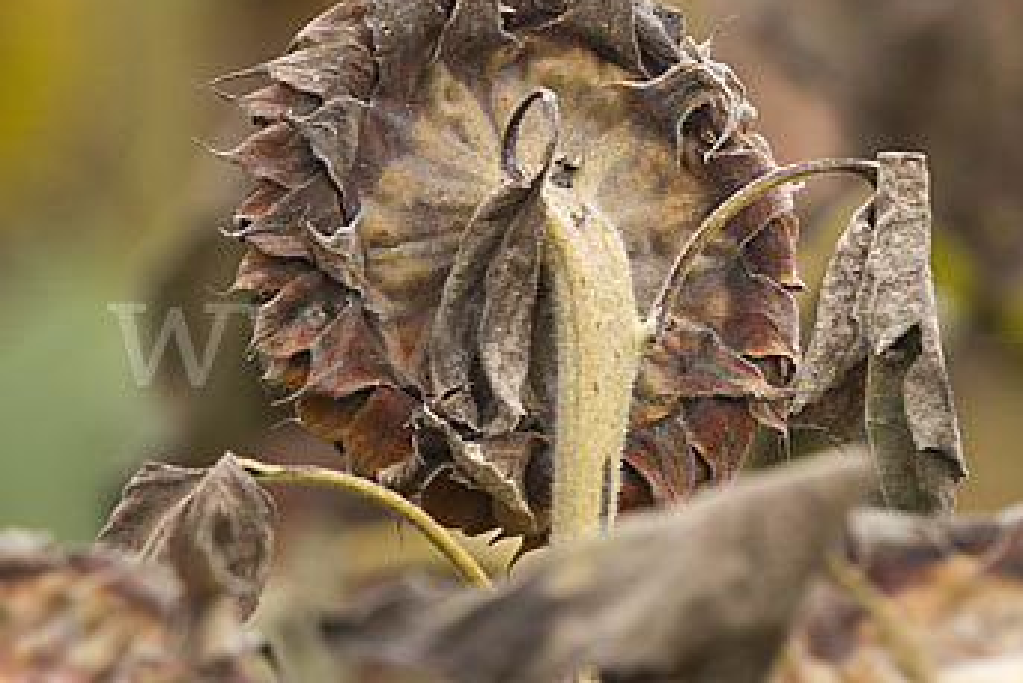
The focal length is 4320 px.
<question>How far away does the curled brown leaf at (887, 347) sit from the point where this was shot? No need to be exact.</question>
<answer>1.3 meters</answer>
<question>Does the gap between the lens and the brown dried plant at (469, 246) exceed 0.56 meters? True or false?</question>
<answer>True</answer>
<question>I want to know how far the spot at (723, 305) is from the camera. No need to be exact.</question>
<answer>1.3 meters</answer>
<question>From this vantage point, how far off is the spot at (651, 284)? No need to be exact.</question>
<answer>1.3 meters</answer>
